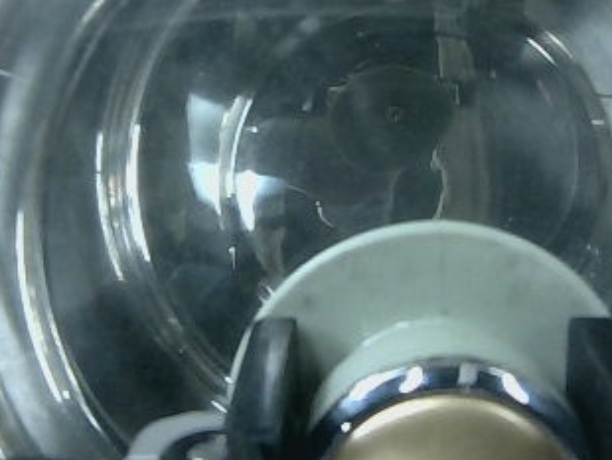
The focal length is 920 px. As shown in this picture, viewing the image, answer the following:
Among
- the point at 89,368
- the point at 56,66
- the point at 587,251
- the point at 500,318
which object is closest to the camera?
the point at 500,318

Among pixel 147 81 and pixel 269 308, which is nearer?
pixel 269 308

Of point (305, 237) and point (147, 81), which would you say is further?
point (305, 237)

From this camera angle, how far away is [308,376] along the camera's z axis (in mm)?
156

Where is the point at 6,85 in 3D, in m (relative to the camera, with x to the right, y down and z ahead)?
(-0.067, -0.033, 0.211)

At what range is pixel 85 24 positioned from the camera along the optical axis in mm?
219

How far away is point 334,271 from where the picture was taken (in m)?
0.17

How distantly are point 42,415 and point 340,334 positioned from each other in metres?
0.10

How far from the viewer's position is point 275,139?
0.942 feet

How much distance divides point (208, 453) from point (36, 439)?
0.430 feet

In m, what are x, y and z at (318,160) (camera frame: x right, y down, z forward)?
(0.004, -0.022, 0.292)

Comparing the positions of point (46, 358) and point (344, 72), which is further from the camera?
point (344, 72)

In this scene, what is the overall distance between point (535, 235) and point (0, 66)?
0.16 m

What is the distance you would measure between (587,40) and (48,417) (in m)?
0.17

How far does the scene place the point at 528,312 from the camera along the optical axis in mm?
160

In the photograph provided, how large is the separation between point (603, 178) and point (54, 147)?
153 millimetres

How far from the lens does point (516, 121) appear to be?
0.904ft

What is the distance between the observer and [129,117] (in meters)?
0.26

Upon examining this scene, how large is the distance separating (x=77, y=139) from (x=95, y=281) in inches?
1.63

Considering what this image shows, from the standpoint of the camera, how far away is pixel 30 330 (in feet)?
0.77

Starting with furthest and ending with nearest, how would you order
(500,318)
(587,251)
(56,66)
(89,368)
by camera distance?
(587,251)
(89,368)
(56,66)
(500,318)

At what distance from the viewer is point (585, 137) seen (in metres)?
0.27

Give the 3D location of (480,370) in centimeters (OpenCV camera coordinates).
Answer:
(2.6, 2.1, 13.9)
